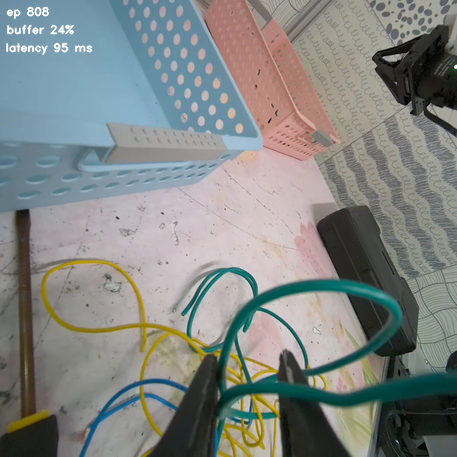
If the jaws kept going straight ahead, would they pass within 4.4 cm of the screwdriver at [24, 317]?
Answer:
no
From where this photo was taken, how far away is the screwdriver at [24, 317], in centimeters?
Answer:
12.4
